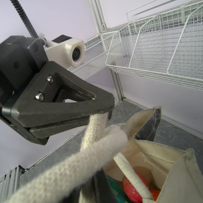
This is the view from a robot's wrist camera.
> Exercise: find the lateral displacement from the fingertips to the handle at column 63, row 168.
1.1 cm to the left
